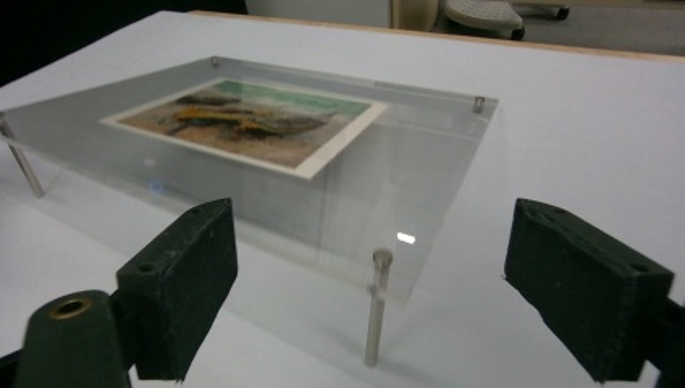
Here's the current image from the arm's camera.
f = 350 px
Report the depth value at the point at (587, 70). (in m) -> About 0.331 m.
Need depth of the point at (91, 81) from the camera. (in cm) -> About 43.7 cm.
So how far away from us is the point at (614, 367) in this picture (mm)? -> About 68 mm.
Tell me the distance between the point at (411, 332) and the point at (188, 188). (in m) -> About 0.141 m.
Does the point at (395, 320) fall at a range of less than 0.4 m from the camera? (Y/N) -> Y.
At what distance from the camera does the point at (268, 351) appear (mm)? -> About 180 mm.
